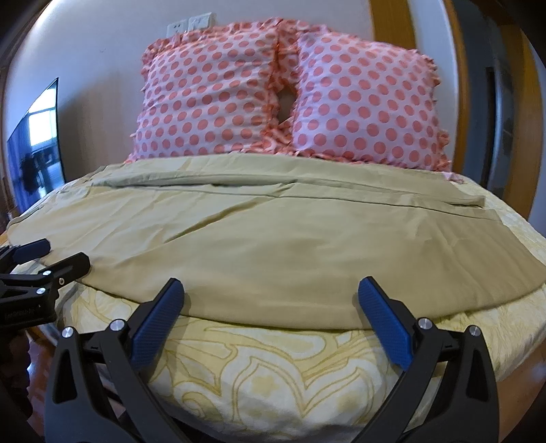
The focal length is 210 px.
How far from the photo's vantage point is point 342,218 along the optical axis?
185 mm

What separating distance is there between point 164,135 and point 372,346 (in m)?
0.580

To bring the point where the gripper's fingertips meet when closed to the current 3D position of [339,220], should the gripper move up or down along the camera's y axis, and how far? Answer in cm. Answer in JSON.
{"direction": "up", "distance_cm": 3.9}

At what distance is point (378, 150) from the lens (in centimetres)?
38.5

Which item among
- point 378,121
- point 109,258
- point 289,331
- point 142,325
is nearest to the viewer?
point 142,325

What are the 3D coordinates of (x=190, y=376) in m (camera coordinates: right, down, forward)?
(-0.034, 0.063, 0.064)

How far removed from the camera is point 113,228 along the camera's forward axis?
17.6 cm

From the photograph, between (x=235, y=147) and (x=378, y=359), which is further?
(x=235, y=147)

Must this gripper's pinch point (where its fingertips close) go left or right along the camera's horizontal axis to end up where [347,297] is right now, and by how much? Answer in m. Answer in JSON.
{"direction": "right", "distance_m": 0.039}

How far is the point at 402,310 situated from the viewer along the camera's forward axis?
71 mm

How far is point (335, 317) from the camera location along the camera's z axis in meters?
0.091

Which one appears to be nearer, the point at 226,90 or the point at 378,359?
the point at 378,359

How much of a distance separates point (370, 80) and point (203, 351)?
0.517m

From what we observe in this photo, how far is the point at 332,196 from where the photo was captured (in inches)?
8.96

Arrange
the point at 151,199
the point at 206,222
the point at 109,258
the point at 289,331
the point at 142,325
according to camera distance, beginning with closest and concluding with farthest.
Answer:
the point at 142,325
the point at 289,331
the point at 109,258
the point at 206,222
the point at 151,199

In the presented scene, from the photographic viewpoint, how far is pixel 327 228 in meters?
0.171

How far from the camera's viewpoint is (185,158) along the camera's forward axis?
0.416 m

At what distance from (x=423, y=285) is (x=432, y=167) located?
1.394ft

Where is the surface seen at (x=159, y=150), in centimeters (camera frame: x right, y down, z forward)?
(-30.1, -19.5, 47.6)

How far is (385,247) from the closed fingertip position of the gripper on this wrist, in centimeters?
8.5

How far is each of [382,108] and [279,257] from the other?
411mm

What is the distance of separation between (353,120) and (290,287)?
15.62 inches

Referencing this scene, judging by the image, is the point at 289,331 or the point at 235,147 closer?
the point at 289,331

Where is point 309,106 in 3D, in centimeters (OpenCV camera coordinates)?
(8.3, -26.7, 42.0)

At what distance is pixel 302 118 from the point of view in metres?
0.437

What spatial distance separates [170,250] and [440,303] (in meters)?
0.183

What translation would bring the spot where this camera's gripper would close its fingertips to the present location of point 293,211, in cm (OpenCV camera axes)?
(1.9, -4.9, 7.2)
